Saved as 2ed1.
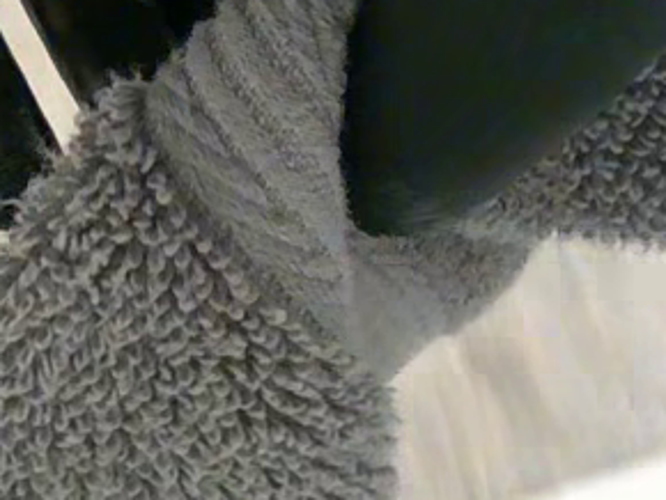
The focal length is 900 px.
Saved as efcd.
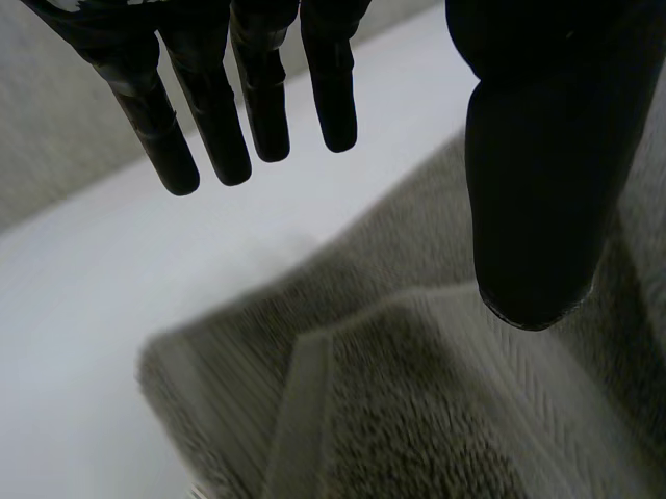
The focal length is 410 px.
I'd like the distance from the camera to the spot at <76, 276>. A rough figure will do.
About 405 mm.
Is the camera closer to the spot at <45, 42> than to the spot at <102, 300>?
Nope.
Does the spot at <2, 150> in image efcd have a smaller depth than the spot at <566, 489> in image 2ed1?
Yep.
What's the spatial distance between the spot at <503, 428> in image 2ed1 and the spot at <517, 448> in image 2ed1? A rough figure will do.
About 17 mm.
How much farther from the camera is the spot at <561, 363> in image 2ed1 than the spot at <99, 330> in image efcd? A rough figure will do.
307 mm.
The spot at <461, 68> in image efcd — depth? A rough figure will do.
About 514 mm.
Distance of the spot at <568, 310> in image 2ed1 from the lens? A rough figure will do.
About 644 mm.
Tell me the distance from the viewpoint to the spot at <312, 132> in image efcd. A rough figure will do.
About 489 mm.
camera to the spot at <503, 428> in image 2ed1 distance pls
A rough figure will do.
About 634 mm.
